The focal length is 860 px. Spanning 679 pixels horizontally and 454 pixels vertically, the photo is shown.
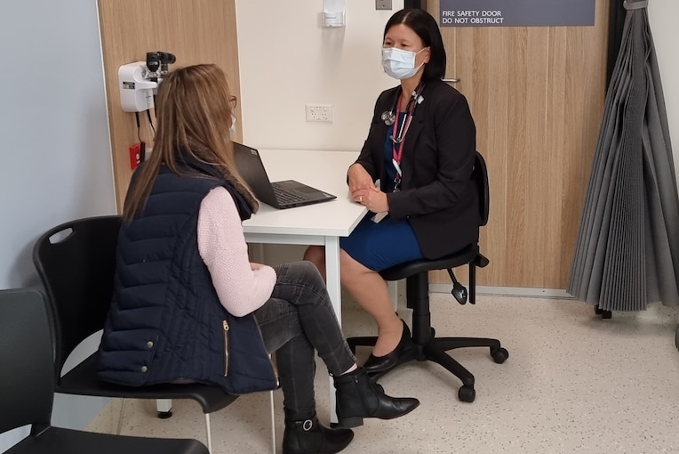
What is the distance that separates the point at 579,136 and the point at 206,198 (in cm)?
210

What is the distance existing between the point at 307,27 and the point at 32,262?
1.82m

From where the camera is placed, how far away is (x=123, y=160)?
9.13ft

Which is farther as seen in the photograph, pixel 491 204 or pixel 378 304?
pixel 491 204

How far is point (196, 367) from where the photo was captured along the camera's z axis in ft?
6.81

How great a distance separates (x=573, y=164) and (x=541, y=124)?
0.72ft

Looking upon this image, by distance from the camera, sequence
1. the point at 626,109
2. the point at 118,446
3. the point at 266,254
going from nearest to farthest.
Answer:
the point at 118,446, the point at 626,109, the point at 266,254

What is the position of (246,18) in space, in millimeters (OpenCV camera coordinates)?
(-405, -908, 3754)

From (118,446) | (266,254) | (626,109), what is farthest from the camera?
(266,254)

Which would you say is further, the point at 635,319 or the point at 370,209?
the point at 635,319

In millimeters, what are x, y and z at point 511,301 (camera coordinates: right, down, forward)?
(765, 330, 3840)

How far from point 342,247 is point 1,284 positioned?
3.84ft

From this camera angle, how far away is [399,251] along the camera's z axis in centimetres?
288

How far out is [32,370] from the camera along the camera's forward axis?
74.0 inches

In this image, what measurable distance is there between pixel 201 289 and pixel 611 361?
5.89 ft

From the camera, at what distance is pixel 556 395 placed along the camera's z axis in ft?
9.74

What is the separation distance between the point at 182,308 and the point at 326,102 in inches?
73.0

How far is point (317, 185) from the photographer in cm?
309

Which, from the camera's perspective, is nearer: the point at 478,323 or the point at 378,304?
the point at 378,304

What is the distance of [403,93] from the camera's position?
302 cm

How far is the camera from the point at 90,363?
2.25 m

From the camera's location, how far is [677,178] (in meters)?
3.58

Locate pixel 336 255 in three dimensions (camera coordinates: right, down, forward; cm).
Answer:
(-1, 8, 258)
